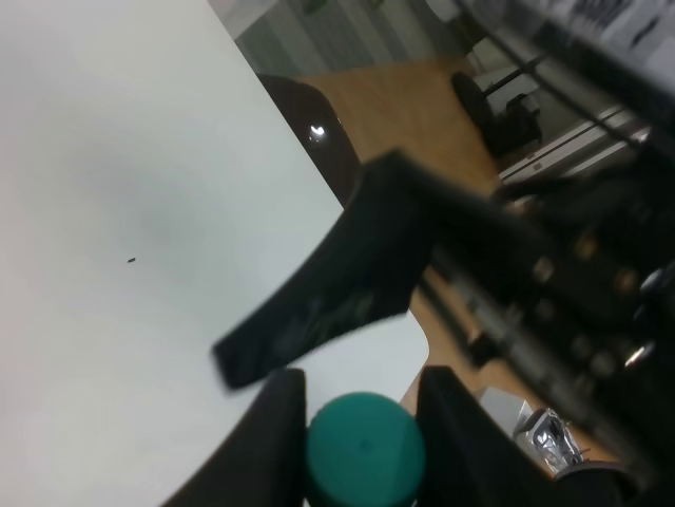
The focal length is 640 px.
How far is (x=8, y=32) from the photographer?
0.35 metres

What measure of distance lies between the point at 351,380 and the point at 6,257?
0.22m

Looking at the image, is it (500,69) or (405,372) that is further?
(500,69)

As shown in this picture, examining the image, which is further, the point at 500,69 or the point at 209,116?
the point at 500,69

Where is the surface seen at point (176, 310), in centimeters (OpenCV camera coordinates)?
(-8.9, 2.8, 34.4)

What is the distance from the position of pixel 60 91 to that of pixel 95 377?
0.540 feet

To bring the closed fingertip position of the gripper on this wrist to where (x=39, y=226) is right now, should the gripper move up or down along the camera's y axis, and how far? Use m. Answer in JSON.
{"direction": "up", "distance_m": 0.045}

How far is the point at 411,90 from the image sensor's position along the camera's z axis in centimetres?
249.3

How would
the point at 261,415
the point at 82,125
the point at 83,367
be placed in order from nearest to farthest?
the point at 261,415 → the point at 83,367 → the point at 82,125

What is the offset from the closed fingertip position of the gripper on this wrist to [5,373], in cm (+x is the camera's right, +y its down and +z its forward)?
(-14.3, 1.8, 14.4)

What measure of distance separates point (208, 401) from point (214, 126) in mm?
195

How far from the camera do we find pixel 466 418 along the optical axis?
0.09 metres

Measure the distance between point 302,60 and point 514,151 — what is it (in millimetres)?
1430

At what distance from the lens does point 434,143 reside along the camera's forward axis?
2432 millimetres

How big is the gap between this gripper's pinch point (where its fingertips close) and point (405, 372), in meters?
0.35

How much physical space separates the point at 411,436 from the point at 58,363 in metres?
0.23

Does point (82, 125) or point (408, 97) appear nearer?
point (82, 125)

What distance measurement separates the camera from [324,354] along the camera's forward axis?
413mm

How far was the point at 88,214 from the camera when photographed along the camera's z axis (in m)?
0.33

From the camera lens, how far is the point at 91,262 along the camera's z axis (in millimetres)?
321

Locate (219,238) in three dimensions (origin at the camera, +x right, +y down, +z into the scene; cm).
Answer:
(-7.5, -1.2, 39.1)

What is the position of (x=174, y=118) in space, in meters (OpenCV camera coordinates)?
(-0.108, -0.088, 0.412)

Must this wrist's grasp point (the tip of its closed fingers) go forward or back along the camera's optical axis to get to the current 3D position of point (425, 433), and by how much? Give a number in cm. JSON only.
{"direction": "back", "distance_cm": 2.5}

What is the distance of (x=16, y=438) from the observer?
0.851 feet

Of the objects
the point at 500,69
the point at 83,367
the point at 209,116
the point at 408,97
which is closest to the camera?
the point at 83,367

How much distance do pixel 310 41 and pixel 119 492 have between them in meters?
1.98

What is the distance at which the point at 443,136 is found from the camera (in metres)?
2.52
